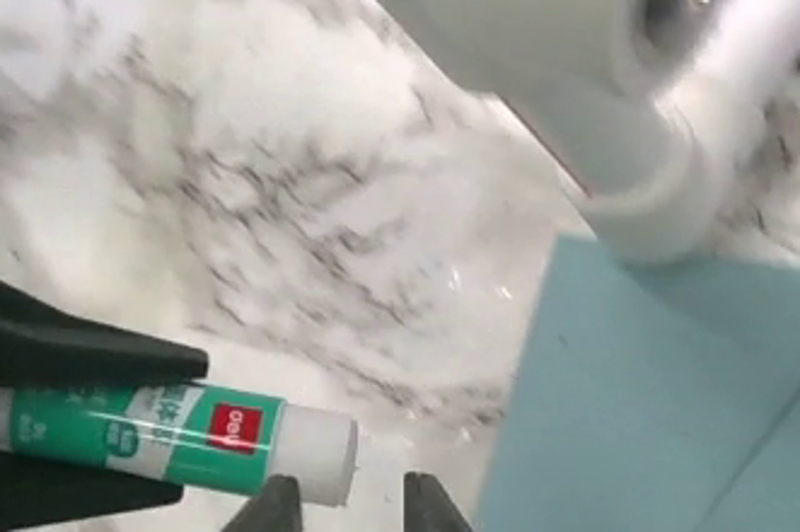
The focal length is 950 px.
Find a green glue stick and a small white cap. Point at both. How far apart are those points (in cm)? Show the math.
Green glue stick: at (182, 434), depth ≈ 17.0 cm
Small white cap: at (317, 441), depth ≈ 17.2 cm
Offset in the image plane ≈ 2.4 cm
Depth offset = 17.2 - 17.0 = 0.2 cm
Straight-line distance = √(offset in the image plane² + depth offset²) = √(2.4² + 0.2²) = 2.4 cm
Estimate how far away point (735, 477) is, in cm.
24.7
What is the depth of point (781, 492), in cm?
24.1
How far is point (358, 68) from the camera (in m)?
0.342
